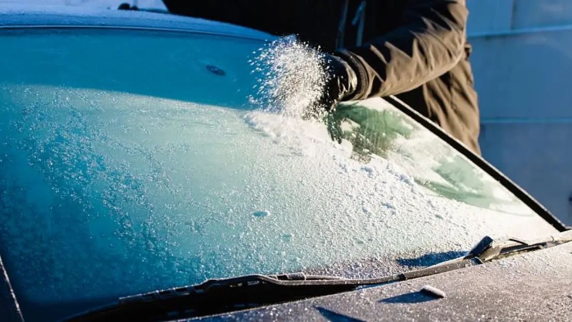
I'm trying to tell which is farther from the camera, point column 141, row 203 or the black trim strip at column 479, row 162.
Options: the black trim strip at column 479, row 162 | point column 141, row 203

the black trim strip at column 479, row 162

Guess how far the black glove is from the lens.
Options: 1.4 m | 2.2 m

2.2 m

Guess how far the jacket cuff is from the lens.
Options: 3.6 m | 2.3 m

2.3 m

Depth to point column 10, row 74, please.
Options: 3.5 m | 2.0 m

2.0 m

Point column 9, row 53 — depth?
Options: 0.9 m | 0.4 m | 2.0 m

2.0 m

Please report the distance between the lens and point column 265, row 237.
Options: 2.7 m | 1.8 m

1.8 m

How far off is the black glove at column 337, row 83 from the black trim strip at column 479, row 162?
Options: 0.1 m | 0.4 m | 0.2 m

0.4 m

